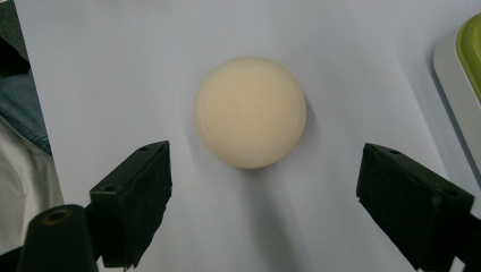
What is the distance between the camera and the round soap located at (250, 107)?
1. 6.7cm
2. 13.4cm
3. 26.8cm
2

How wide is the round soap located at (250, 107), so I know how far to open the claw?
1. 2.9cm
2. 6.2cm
2

